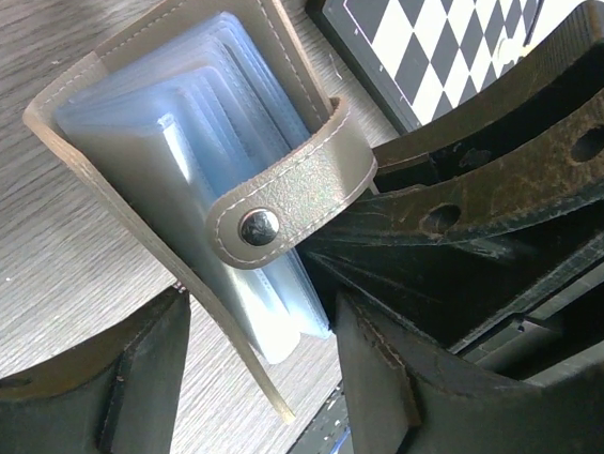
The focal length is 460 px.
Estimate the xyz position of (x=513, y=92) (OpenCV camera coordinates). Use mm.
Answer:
(52, -33, 117)

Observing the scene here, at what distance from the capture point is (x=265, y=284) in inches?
5.30

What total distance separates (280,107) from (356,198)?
33mm

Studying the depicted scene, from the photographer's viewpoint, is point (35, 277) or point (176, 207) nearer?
point (176, 207)

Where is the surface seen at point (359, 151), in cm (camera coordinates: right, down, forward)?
(1.5, -1.9, 12.0)

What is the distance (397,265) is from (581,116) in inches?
2.32

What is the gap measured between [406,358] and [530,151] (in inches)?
1.99

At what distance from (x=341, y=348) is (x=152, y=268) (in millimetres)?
111

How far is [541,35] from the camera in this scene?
537 millimetres

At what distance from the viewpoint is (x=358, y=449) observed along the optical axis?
112 millimetres

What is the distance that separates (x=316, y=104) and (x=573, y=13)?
6.3 cm

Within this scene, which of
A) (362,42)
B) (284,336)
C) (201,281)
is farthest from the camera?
(362,42)

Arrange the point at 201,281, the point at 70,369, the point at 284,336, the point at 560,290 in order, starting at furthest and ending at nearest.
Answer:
the point at 284,336
the point at 201,281
the point at 560,290
the point at 70,369

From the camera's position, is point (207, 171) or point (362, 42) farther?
point (362, 42)

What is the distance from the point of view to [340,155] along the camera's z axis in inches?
4.51

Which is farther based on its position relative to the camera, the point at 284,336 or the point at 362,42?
the point at 362,42

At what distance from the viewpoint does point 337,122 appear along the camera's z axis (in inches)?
4.45

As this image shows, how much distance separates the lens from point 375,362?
0.092 m

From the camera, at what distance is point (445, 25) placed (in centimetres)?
33.6

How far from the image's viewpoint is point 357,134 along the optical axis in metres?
0.120

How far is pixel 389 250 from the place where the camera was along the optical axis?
0.130m

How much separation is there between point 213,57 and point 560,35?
0.082 metres

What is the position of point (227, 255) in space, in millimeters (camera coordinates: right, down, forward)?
(-18, 7, 109)
